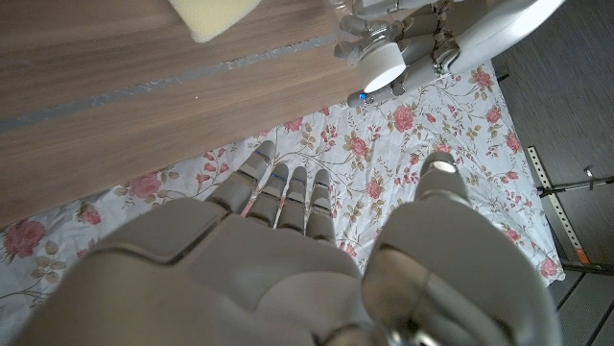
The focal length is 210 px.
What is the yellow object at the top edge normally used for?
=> It looks like a sponge, which is normally used for wiping and cleaning surfaces.
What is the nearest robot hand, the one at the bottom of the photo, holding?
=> It isn't visibly holding anything.
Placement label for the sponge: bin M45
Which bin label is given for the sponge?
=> The sponge should go in bin M45.
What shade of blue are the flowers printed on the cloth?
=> They're not blue; they're pink or red.
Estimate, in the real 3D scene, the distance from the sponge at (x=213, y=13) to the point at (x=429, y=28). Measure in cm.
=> 19.7
